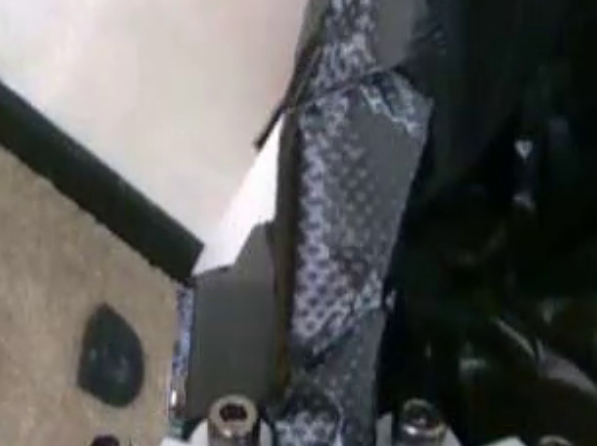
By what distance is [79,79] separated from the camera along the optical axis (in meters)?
0.45

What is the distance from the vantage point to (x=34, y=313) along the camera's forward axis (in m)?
0.48

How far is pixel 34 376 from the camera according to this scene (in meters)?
0.47

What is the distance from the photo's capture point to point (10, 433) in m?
0.44

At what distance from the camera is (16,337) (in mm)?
466

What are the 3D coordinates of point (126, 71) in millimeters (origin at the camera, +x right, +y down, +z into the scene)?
(-122, -80, 445)

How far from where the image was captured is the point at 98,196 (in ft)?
1.73

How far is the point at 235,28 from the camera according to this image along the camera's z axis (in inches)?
16.15

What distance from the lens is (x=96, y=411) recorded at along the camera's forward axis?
1.620 feet

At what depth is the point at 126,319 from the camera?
0.54m

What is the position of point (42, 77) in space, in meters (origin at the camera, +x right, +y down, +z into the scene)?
(-0.189, -0.081, 0.456)

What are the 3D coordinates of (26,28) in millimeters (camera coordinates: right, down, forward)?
(-189, -102, 430)
